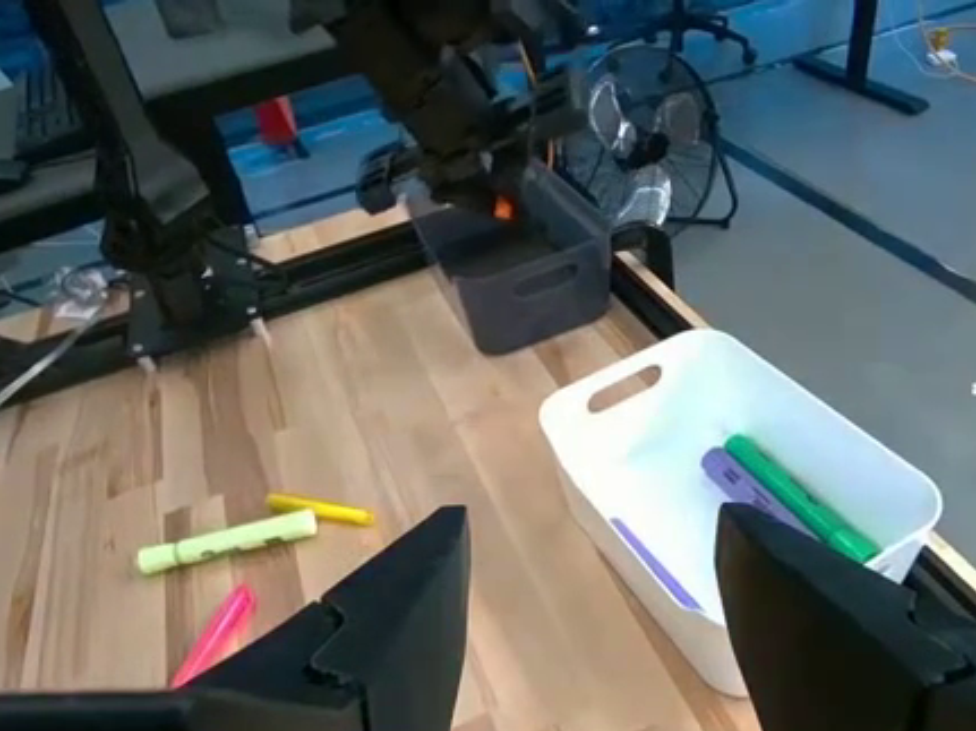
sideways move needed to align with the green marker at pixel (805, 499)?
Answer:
152 mm to the right.
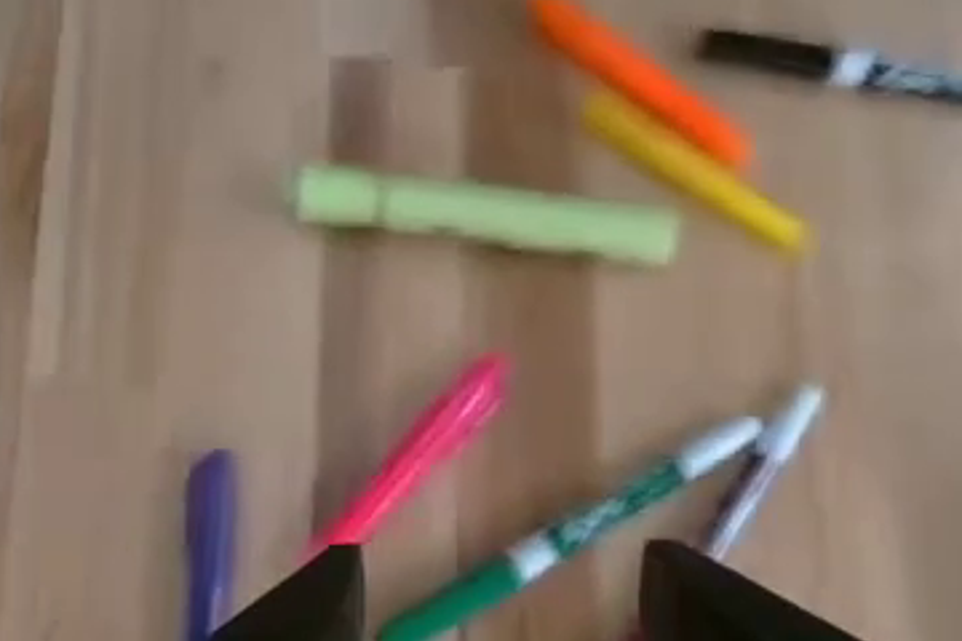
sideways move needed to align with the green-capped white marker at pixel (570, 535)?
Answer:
31 mm to the right.
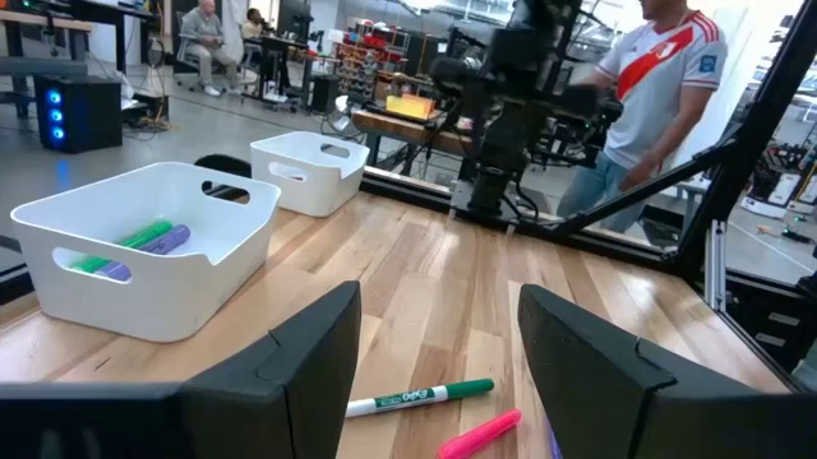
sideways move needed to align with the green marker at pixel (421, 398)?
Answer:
3 mm to the left.
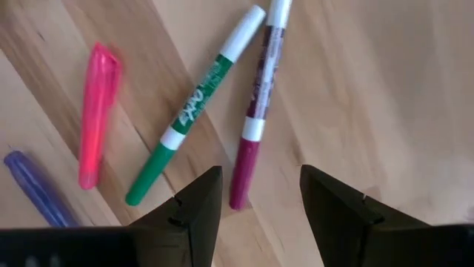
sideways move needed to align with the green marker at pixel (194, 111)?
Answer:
37 mm to the left.
